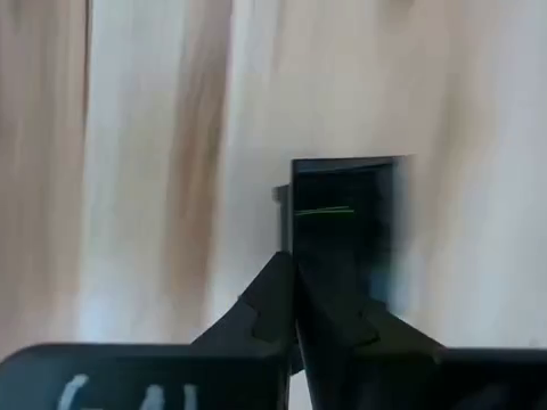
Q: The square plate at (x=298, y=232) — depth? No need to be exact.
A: 5 inches
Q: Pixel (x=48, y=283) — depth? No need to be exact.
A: 4 inches
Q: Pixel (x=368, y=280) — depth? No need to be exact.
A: 5 inches
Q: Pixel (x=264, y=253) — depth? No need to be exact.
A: 5 inches
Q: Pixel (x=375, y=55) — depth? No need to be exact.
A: 5 inches
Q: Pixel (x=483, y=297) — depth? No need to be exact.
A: 6 inches
